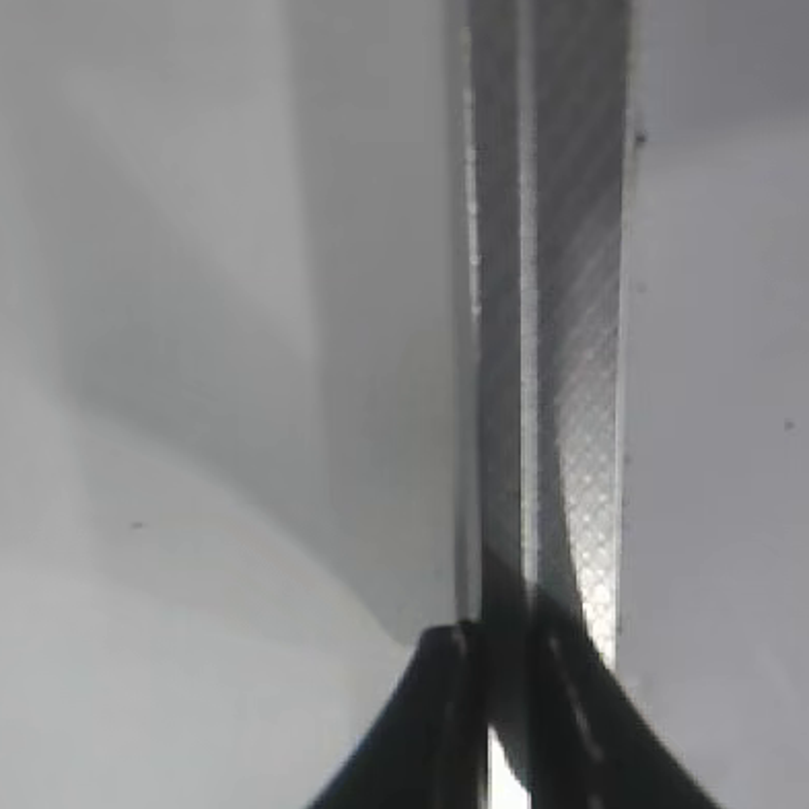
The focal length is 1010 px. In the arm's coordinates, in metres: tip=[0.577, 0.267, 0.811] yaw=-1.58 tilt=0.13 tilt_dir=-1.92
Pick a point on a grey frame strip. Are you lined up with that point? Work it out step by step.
Grey frame strip: pixel (550, 289)
Spot straight below the gripper: (489, 632)
Error right in the image: about 0.007 m
Error up in the image: about 0.050 m
Image right, in the arm's axes = (cos(yaw), sin(yaw)) = (cos(-1.58), sin(-1.58)) = (-0.009, -1.000)
Image up, in the arm's axes = (-sin(yaw), cos(yaw)) = (1.000, -0.009)
Move = error right * image right + error up * image up = 0.007 * (-0.009, -1.000) + 0.050 * (1.000, -0.009) = (0.050, -0.007) m
New position = tip + move = (0.577, 0.267) + (0.050, -0.007) = (0.627, 0.260) m
Length of the move = sqrt(0.050^2 + (-0.007)^2) = 0.050 m
Lined up (within 0.02 m)? 0.050 >= 0.02, so no
